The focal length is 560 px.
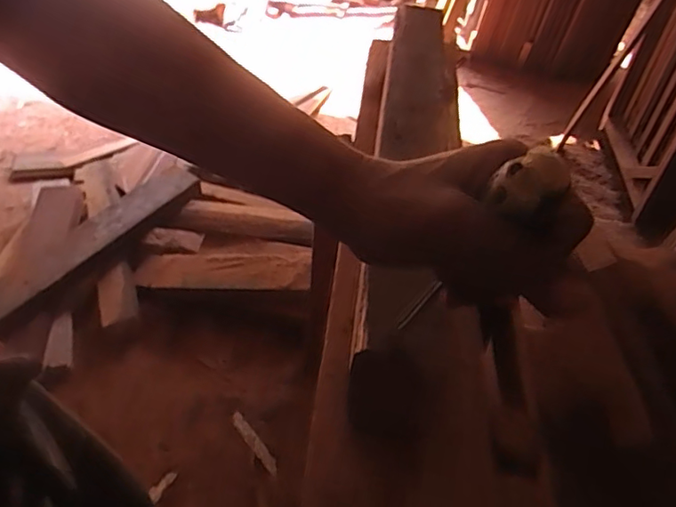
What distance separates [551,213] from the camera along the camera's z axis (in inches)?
8.90

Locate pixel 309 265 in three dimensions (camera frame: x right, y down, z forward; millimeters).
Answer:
(-68, 29, 1345)

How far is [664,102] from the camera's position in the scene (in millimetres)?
1596

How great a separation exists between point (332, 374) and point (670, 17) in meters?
1.59

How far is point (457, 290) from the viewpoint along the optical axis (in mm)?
299

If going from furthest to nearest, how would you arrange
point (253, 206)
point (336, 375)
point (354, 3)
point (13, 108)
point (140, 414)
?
point (354, 3) → point (13, 108) → point (253, 206) → point (140, 414) → point (336, 375)

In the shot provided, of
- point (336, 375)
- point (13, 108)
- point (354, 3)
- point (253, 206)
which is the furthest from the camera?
point (354, 3)

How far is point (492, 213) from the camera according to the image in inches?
9.54

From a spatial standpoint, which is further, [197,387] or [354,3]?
[354,3]

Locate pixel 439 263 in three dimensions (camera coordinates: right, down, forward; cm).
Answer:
(5.3, 0.5, 29.0)

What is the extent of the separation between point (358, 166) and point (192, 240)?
1.39m

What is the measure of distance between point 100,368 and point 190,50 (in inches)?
45.35

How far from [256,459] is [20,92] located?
5.444 feet

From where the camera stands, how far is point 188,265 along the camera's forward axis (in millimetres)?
1388

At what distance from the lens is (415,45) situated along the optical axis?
72.2 cm

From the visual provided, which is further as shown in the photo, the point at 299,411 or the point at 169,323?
the point at 169,323

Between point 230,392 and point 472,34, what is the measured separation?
1758mm

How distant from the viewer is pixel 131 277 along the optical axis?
142.2 cm

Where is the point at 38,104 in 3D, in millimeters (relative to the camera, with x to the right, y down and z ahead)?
(-1103, -549, 2049)

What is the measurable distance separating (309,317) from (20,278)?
666 millimetres

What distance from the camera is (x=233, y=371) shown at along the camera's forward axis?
1.33 m

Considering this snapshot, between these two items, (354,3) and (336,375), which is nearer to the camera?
(336,375)

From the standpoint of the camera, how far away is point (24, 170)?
5.817 feet
